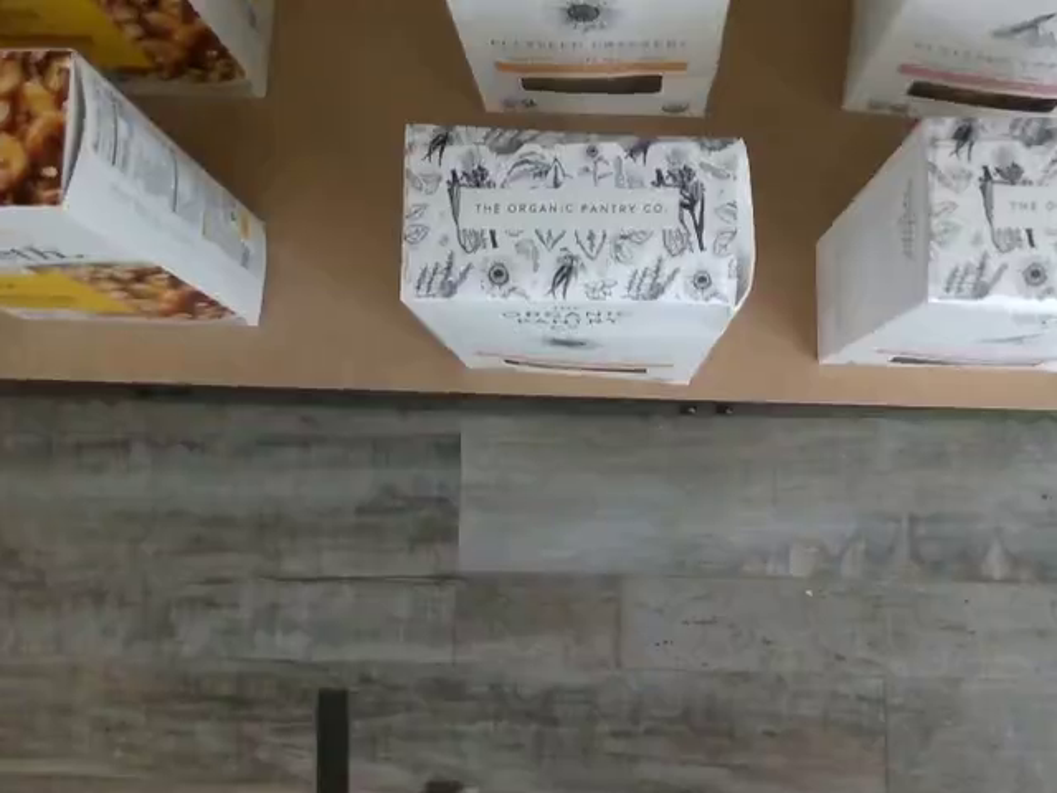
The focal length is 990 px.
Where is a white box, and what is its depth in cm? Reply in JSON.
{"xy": [575, 248], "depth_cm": 34.6}
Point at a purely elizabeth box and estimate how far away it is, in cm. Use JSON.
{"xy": [124, 199], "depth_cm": 38.4}
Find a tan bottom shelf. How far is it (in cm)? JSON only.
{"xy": [339, 199], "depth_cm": 54.7}
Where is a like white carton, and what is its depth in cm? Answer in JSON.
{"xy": [942, 240], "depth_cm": 34.3}
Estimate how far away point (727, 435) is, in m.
0.59
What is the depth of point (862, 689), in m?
0.57
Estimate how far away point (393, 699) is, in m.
0.59
